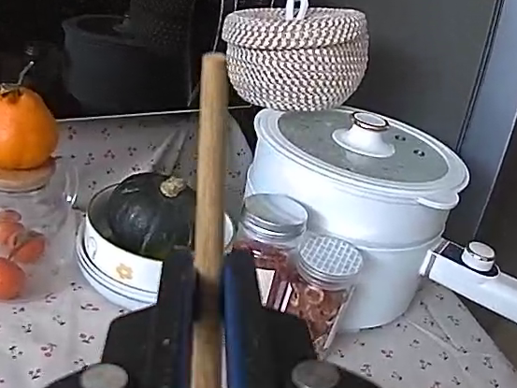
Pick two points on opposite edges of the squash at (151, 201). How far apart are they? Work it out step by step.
Physical size ≈ 8.3 cm
Edges: (142, 254), (156, 173)
Apparent size = √((156 - 142)² + (254 - 173)²) = 82 px
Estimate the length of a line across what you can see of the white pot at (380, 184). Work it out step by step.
Physical size ≈ 19.8 cm
Edges: (251, 168), (428, 252)
Apparent size = √((428 - 251)² + (252 - 168)²) = 196 px
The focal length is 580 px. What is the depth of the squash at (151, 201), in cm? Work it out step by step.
Distance = focal length · physical size / apparent size = 580 · 8.3 / 82 = 58.7 cm
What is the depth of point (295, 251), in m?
0.485
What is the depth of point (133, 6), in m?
0.654
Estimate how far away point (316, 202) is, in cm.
51.2
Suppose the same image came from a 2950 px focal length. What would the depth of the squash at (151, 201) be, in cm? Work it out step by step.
Distance = focal length · physical size / apparent size = 2950 · 8.3 / 82 = 298.6 cm
